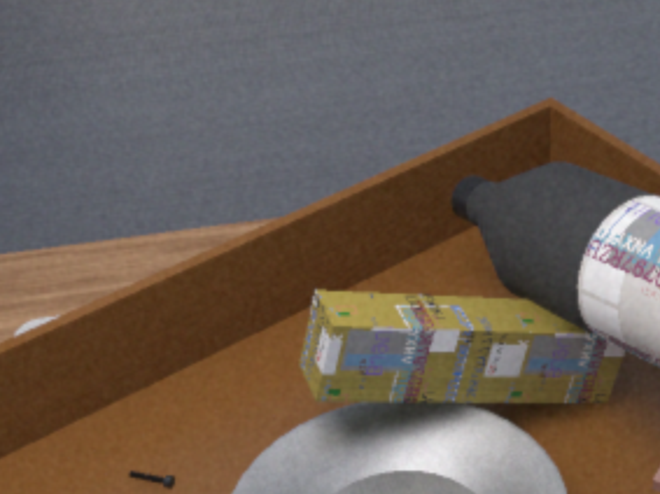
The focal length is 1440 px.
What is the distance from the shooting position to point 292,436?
2.748 feet

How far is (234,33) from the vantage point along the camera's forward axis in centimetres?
121.7

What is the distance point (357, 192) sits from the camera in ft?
3.092

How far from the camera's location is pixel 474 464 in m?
0.824
